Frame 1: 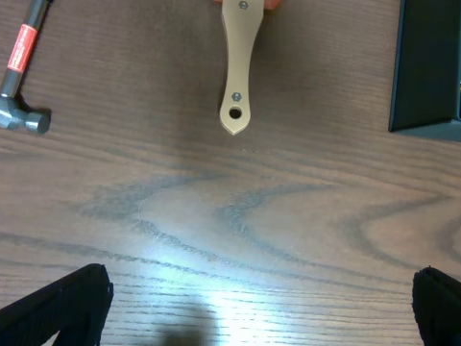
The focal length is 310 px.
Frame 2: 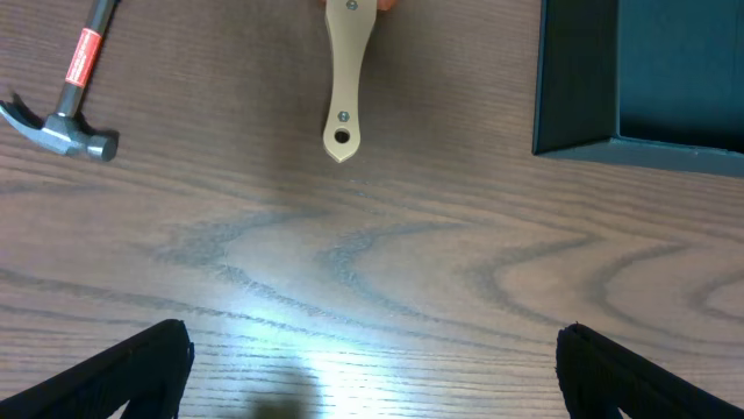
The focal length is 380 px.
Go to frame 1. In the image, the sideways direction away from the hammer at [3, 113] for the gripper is right.
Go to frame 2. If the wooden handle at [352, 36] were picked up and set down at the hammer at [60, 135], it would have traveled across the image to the left.
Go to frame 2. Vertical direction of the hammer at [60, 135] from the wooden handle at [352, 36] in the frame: down
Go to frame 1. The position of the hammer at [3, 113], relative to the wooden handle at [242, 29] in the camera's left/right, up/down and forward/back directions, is 17.4 cm to the left, 7.4 cm down and 2.6 cm back.
